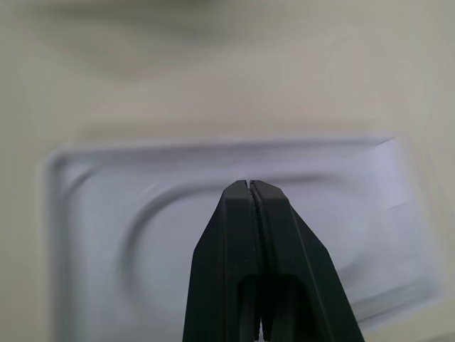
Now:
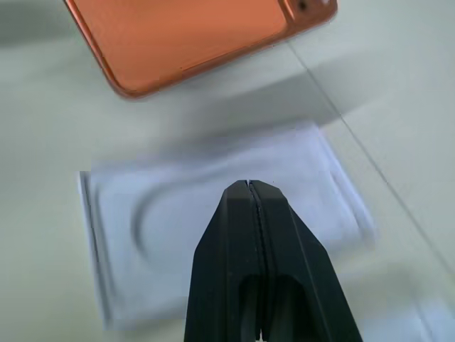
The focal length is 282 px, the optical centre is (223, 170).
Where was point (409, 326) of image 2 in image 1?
out of view
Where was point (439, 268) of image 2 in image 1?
out of view
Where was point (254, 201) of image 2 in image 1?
on the gripper
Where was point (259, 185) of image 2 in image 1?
on the gripper
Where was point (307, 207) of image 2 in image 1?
[340, 237]
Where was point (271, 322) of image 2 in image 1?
on the gripper
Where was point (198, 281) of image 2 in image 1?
on the gripper
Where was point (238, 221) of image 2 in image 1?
on the gripper
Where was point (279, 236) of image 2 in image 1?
on the gripper
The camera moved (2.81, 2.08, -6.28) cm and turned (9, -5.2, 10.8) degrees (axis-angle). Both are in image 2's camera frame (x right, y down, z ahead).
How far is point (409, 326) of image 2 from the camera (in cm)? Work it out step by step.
Same point in image 1: out of view, so can't triangulate
Estimated depth ≈ 17.8 cm
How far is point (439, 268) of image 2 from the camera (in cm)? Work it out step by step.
Same point in image 1: out of view, so can't triangulate
Estimated depth ≈ 20.4 cm
